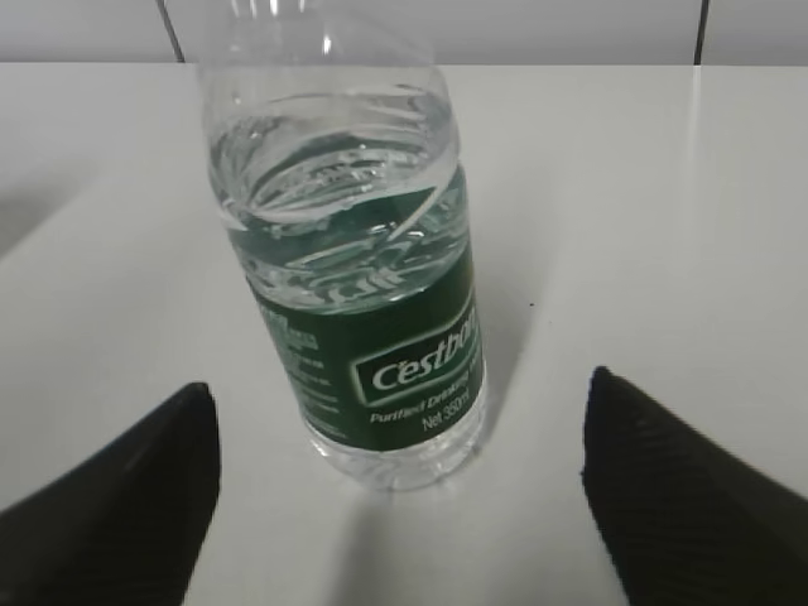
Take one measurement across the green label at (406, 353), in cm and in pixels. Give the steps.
Physical size ≈ 5.3 cm
Endpoints: (289, 377), (480, 338)
Size in pixels = √((480 - 289)² + (377 - 338)²) = 195 px
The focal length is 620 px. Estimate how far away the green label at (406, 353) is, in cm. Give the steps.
Distance = focal length · physical size / size in pixels = 620 · 5.3 / 195 = 16.9 cm
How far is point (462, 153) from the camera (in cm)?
33.9
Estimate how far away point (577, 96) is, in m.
0.368
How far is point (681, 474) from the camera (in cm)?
8.4
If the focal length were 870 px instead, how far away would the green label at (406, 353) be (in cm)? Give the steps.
Distance = focal length · physical size / size in pixels = 870 · 5.3 / 195 = 23.6 cm
